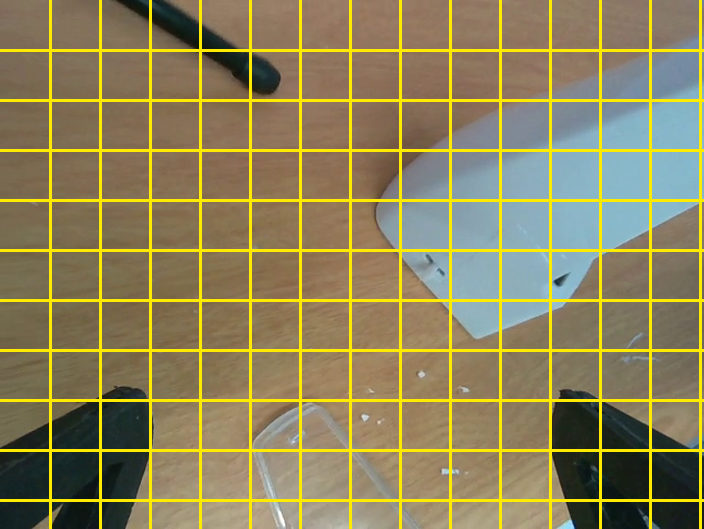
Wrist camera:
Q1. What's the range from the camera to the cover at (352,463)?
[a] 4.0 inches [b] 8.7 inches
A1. b

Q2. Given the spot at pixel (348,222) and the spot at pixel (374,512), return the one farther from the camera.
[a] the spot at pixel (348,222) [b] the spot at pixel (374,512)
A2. a

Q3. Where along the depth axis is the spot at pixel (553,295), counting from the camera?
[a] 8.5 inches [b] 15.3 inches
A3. a

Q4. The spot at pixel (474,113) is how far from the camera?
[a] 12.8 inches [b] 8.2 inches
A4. a

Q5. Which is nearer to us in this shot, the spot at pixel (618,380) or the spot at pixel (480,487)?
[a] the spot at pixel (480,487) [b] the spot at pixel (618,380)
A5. a

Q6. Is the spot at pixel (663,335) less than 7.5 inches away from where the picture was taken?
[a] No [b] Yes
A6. a

